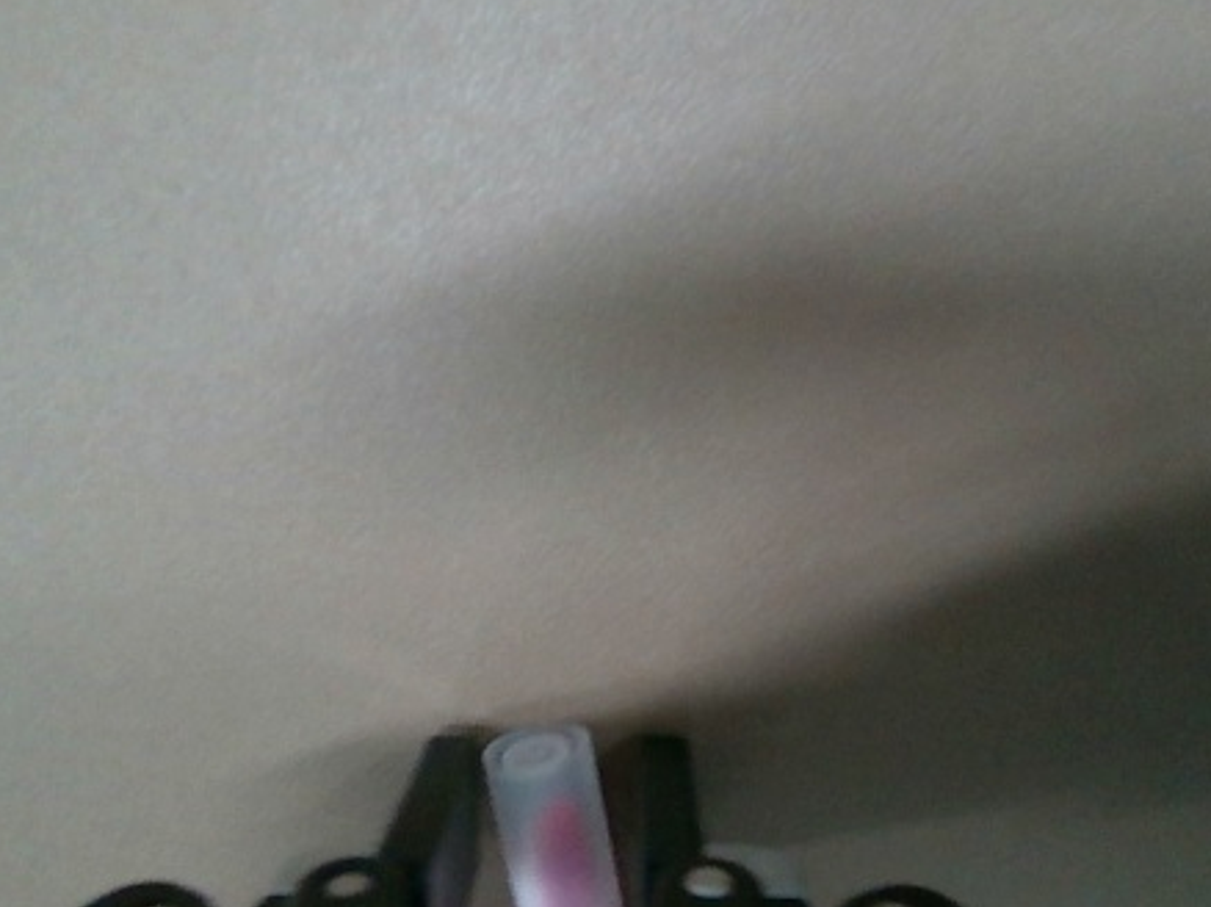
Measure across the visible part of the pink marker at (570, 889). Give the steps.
Real span ≈ 1.6 cm
Opposite edges: (513, 901), (621, 879)
Apparent span = √((621 − 513)² + (901 − 879)²) = 110 px
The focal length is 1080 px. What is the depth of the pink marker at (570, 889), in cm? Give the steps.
Depth = focal length × real span / apparent span = 1080 × 1.6 / 110 = 15.7 cm
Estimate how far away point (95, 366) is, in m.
0.147
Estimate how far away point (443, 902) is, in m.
0.137
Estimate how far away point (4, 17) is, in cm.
13.8
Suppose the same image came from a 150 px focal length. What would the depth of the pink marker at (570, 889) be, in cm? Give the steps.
Depth = focal length × real span / apparent span = 150 × 1.6 / 110 = 2.2 cm
